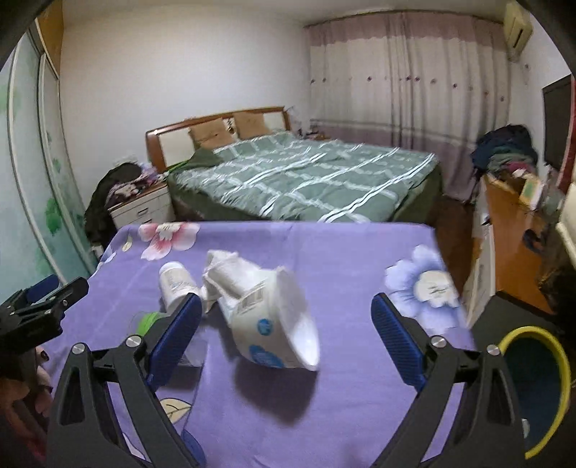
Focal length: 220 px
Between the surface at (341, 289) and the surface at (448, 261), which is at greater depth? Answer in JSON.

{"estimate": "surface at (448, 261)"}

the camera and the surface at (336, 391) more than 80 millimeters apart? Answer in JSON.

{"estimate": true}

Which is nearer to us in this shot, the tipped paper cup at (275, 334) or the surface at (316, 64)? Answer in JSON.

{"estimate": "tipped paper cup at (275, 334)"}

Pick the nearer of the surface at (164, 184) and the white bottle at (174, 283). Answer in JSON.

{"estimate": "white bottle at (174, 283)"}

Give the depth of the surface at (228, 295) relative to the camera. [mm] Answer in JSON.

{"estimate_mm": 226}

Work out how far the tipped paper cup at (275, 334) is from the white bottle at (174, 283). [mm] Answer in JSON.

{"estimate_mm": 147}

